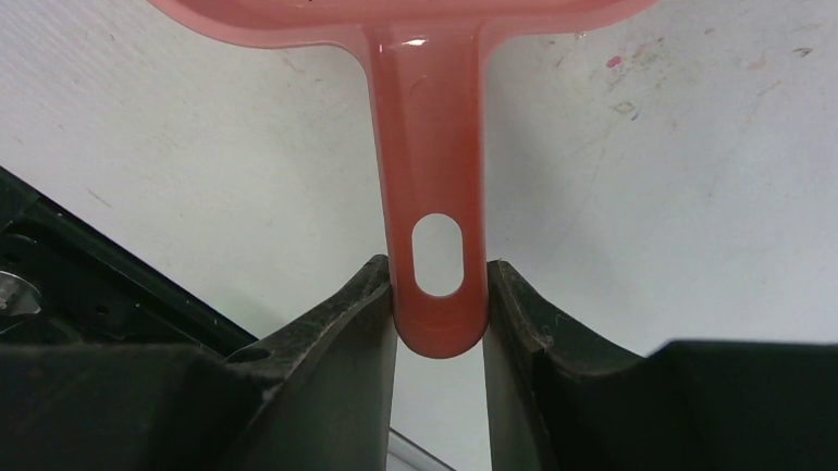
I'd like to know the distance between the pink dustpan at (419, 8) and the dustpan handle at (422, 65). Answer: Looks like 1.0 in.
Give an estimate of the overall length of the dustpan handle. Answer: It measures roughly 3.3 in.
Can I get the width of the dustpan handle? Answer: It measures about 1.0 in.
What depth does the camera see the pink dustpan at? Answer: Roughly 4.9 in.
